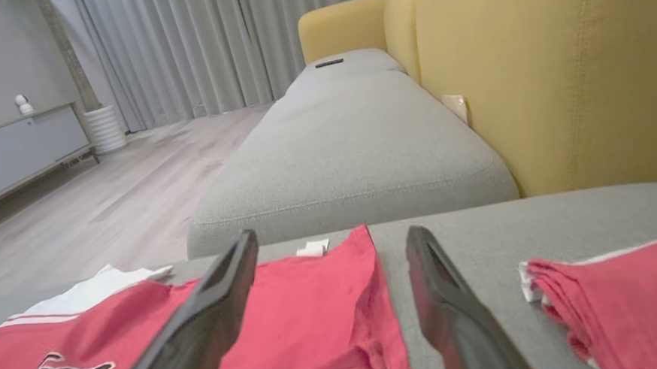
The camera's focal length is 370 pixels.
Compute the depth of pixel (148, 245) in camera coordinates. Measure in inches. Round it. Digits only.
54
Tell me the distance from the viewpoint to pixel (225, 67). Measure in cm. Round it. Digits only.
371
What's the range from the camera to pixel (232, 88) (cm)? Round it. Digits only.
379
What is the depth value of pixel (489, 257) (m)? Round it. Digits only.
0.30
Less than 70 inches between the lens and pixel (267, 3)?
no
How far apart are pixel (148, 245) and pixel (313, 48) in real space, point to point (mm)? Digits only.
1999
